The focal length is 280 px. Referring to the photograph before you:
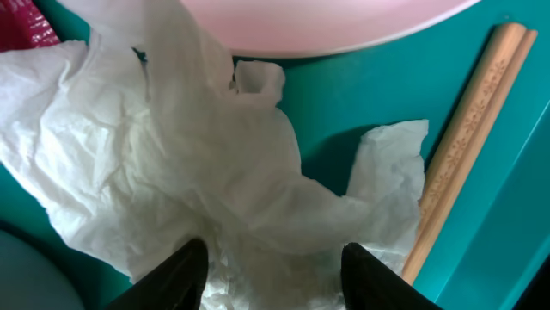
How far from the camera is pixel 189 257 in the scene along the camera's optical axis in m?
0.079

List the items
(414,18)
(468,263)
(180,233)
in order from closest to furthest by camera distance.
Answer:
1. (414,18)
2. (180,233)
3. (468,263)

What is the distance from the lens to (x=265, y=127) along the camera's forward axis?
8.4 centimetres

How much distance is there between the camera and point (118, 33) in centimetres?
7.2

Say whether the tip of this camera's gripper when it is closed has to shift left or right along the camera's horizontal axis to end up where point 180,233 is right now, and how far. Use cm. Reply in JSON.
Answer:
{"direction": "left", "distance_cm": 2.9}

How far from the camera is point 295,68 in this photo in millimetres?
89

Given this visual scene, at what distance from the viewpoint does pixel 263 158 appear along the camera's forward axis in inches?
3.34

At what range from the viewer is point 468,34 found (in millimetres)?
88

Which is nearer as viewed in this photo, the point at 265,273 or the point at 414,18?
the point at 414,18

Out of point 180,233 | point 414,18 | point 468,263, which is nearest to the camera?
point 414,18

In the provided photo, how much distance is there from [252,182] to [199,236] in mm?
24

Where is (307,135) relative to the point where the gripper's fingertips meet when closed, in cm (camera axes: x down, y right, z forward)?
(-4.1, 1.2, 0.1)

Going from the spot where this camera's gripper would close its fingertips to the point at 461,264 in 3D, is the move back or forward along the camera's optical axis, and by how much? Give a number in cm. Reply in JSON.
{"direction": "forward", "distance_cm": 1.8}

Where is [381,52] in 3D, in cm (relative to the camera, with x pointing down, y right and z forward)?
(-3.3, 3.4, 8.9)

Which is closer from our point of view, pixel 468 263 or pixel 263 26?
pixel 263 26

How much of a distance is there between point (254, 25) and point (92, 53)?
44 millimetres

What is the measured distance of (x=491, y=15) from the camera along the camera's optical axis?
86 millimetres

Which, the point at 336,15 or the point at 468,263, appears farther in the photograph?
the point at 468,263

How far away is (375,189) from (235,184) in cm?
4.6

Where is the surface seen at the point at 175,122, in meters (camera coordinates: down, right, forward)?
(-0.009, -0.028, 0.077)

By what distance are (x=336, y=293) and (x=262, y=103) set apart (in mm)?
64

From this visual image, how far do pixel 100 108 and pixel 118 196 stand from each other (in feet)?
0.085

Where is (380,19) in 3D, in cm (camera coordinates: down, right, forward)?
(-3.3, 2.5, 6.7)

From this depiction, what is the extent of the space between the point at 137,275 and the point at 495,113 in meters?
0.128

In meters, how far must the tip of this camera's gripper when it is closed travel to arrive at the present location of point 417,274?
0.065

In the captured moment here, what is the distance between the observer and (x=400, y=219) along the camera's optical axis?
0.306 ft

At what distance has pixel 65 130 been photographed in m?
0.075
